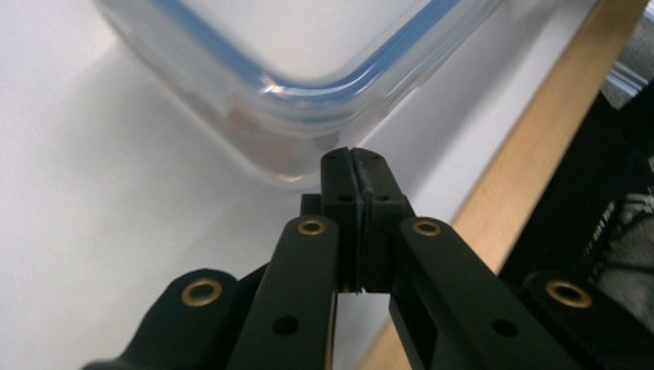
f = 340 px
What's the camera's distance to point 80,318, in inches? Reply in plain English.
Seen from the camera, point 80,318 lies at a depth of 4.1 in.

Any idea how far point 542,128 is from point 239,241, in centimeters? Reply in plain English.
Taking depth into account, point 542,128 and point 239,241 are 15.3 cm apart.

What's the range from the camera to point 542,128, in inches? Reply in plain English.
Point 542,128 sits 6.5 in from the camera.

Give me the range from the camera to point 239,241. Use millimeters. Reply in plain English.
The depth of point 239,241 is 119 mm.

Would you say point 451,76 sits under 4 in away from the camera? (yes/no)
no

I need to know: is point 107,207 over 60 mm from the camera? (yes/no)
yes

